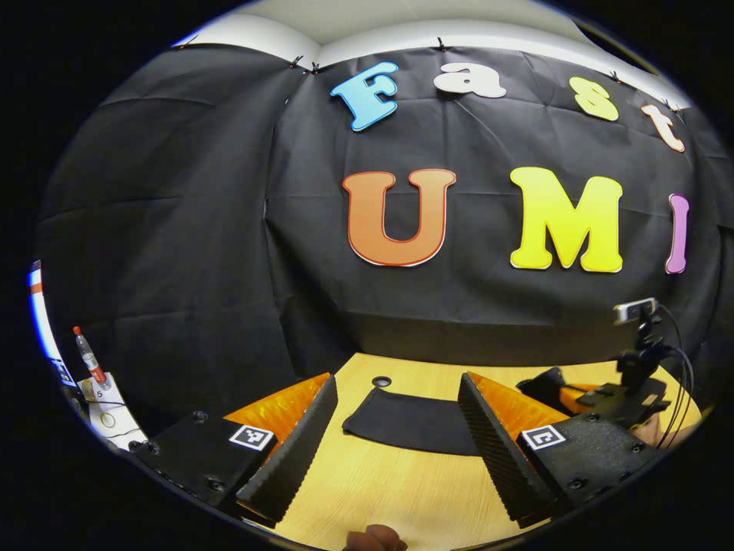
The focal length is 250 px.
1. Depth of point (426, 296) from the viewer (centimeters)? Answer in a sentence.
Point (426, 296) lies at roughly 60 centimeters from the camera.
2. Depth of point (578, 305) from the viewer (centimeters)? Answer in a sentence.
Point (578, 305) lies at roughly 46 centimeters from the camera.
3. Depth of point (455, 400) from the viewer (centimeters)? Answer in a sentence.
Point (455, 400) lies at roughly 48 centimeters from the camera.
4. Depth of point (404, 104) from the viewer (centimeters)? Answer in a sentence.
Point (404, 104) lies at roughly 52 centimeters from the camera.
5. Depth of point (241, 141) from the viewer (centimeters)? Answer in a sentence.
Point (241, 141) lies at roughly 58 centimeters from the camera.
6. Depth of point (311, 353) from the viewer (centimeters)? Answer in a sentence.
Point (311, 353) lies at roughly 80 centimeters from the camera.
